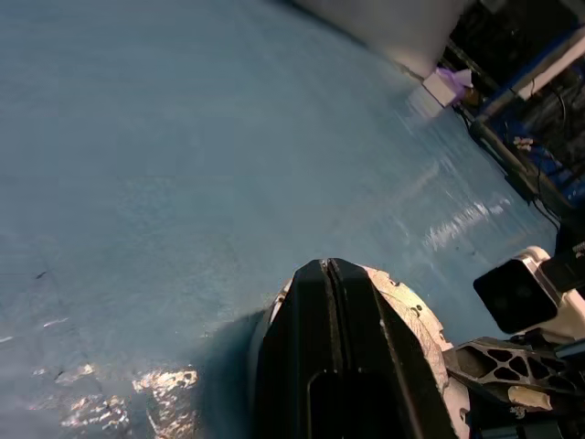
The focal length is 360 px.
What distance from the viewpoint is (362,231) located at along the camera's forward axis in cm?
28.8

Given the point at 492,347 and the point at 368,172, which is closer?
the point at 492,347

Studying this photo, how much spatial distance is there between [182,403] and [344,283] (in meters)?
0.086

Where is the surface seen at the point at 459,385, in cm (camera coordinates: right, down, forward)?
(6.3, 6.1, 13.5)

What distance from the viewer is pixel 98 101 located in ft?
0.661

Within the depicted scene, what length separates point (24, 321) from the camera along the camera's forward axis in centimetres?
11.4

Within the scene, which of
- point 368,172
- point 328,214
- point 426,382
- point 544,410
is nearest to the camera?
point 426,382

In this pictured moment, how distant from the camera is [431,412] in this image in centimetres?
5.7

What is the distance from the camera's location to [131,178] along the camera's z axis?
17.8cm

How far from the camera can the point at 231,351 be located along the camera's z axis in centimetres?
15.4

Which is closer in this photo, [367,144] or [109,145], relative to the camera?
[109,145]

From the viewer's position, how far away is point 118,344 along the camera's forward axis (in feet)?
0.420

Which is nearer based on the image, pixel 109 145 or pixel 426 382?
pixel 426 382

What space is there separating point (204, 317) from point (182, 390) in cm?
3.2

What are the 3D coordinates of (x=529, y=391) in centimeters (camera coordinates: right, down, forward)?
(9.3, 6.6, 14.0)

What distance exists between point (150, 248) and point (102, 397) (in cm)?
6.4

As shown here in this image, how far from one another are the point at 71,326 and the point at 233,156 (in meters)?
0.149

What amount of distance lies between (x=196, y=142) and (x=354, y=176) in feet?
0.520

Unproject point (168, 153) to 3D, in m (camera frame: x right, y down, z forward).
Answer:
(-0.071, -0.040, 0.207)

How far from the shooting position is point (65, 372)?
0.371 feet

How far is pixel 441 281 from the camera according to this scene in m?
0.314

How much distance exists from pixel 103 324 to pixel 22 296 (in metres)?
0.027

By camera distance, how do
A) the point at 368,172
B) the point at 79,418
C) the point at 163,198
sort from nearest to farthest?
the point at 79,418 < the point at 163,198 < the point at 368,172
